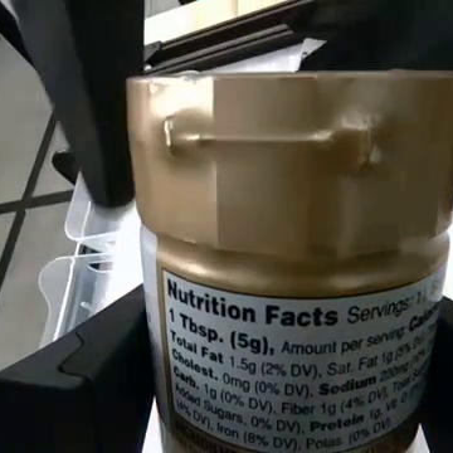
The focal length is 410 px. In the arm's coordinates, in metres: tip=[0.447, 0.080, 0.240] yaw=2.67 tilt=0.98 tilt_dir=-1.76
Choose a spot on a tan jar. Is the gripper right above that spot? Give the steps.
Tan jar: at (296, 165)
Where the gripper would land: (276, 301)
Gap right in the picture ≈ 0.022 m
Gap up in the picture ≈ -0.007 m (measured in the arm's xy plane; from this camera angle, the point appears above the landing spot)
Picture right, in the arm's axes = (cos(yaw), sin(yaw)) = (cos(2.67), sin(2.67)) = (-0.891, 0.454)
Picture up, in the arm's axes = (-sin(yaw), cos(yaw)) = (-0.454, -0.891)
Move = gap right * picture right + gap up * picture up = 0.022 * (-0.891, 0.454) + (-0.007) * (-0.454, -0.891) = (-0.016, 0.016) m
Target = tip + move = (0.447, 0.080) + (-0.016, 0.016) = (0.431, 0.096) m
Distance to move = sqrt((-0.016)^2 + 0.016^2) = 0.023 m
Lined up (within 0.02 m)? 0.023 >= 0.02, so no
